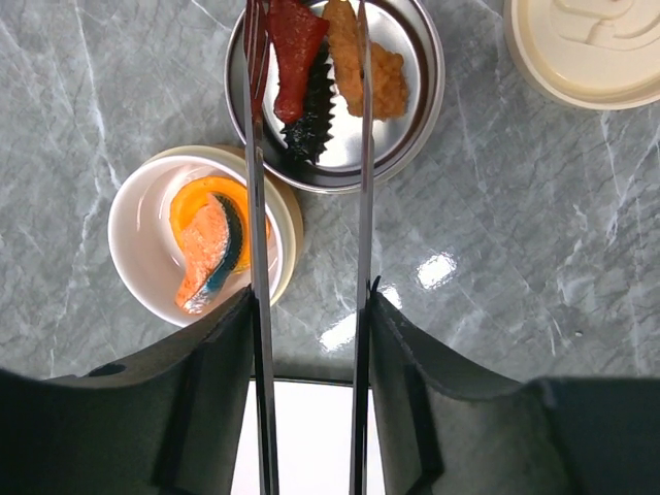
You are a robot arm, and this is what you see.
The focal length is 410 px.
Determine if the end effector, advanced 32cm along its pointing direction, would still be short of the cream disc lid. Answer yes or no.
No
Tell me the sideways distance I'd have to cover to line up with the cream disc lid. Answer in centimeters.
Right by 15cm
